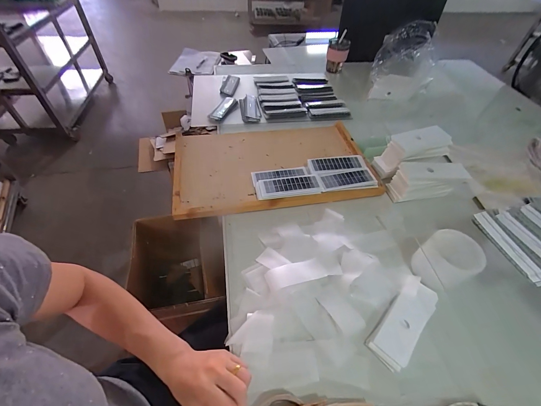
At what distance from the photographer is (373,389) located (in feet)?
1.280

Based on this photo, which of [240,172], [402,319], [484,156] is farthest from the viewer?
[484,156]

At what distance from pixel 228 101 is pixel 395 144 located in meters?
0.558

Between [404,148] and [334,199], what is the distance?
204mm

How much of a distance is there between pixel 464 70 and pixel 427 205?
0.918 meters

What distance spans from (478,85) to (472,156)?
67.6 cm

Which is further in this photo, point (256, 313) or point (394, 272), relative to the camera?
point (394, 272)

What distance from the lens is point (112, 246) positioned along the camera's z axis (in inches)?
54.89

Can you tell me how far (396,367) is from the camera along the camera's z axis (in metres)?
0.400

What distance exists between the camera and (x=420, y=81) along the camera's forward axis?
1.041 meters

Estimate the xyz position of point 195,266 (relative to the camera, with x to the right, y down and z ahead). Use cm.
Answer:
(-29.5, 24.6, 102.1)

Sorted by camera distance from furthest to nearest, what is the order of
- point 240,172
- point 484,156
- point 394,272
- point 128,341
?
point 484,156 > point 240,172 > point 394,272 > point 128,341

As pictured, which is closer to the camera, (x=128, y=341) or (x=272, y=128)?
(x=128, y=341)

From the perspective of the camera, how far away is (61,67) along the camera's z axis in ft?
7.090

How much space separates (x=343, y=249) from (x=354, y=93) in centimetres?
93.5

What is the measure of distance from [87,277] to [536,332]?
2.587 feet

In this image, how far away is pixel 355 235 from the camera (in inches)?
21.82

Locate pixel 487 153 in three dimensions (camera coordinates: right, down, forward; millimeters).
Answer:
(691, -160, 834)

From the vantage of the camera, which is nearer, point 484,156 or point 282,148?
point 282,148

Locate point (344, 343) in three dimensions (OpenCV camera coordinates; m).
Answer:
(0.119, 0.228, 0.422)

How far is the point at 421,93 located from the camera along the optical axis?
1042mm

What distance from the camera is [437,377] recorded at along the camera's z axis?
16.23 inches

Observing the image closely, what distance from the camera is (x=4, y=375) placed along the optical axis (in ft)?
0.627
